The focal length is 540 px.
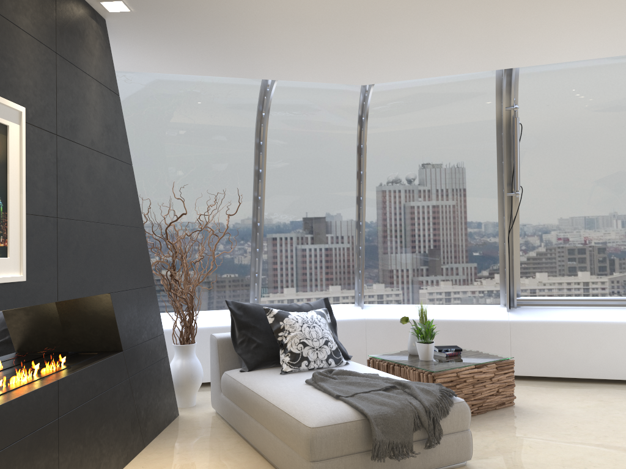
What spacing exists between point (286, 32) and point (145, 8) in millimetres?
933

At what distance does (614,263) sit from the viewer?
5.78 metres

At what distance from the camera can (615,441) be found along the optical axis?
12.6ft

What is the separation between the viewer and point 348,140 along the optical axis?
242 inches

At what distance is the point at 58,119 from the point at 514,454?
3489 millimetres

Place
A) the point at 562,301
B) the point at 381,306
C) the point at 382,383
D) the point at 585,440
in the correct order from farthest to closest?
the point at 381,306 → the point at 562,301 → the point at 585,440 → the point at 382,383

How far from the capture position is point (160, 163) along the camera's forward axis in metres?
5.68

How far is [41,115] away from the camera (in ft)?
8.86

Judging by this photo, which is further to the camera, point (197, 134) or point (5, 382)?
point (197, 134)

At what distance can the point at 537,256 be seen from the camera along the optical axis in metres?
5.98

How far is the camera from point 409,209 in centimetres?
624

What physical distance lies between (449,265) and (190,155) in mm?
3166

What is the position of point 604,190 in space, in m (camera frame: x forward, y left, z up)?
(5.63, -3.02, 0.45)

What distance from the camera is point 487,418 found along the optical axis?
4.44 meters

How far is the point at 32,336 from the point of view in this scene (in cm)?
321

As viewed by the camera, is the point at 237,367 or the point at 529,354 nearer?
the point at 237,367

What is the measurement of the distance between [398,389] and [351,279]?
10.1ft

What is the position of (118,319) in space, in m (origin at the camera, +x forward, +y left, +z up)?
(3.54, 1.27, -0.56)

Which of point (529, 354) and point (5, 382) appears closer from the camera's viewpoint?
point (5, 382)

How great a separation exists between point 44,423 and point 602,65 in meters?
5.41

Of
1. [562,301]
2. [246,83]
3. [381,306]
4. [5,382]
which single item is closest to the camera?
[5,382]

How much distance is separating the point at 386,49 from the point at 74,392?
123 inches

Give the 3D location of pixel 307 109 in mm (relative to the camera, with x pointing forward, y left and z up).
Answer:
(5862, 56, 1352)
